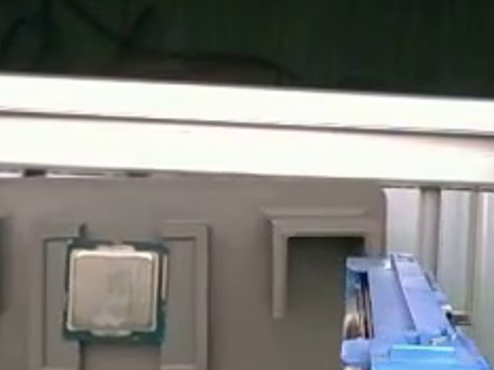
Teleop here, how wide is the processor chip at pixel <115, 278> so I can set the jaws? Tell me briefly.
Roughly 1.4 inches.

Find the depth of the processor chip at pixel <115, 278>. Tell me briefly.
It's about 12.1 inches away.

